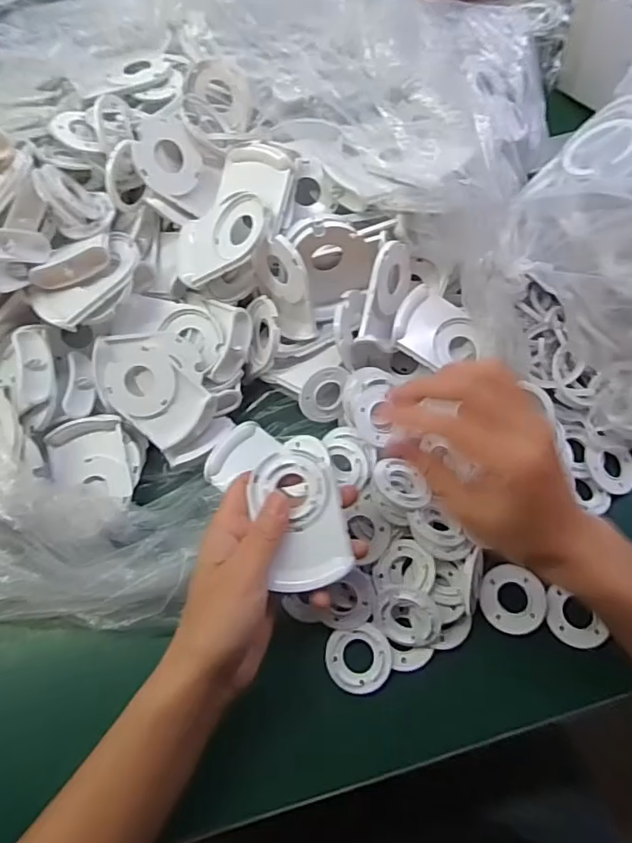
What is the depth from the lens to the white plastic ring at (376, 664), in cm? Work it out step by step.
Edges: (365, 623), (365, 695)
Physical span across the view ≈ 4.8 cm
Span in the image = 695 − 623 = 72 px
Focal length ≈ 530 px
Distance from the camera = focal length × physical span / span in the image = 530 × 4.8 / 72 = 35.3 cm
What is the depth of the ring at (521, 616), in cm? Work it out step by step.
Edges: (513, 564), (513, 635)
Physical span across the view ≈ 4.8 cm
Span in the image = 635 − 564 = 71 px
Distance from the camera = focal length × physical span / span in the image = 530 × 4.8 / 71 = 35.8 cm
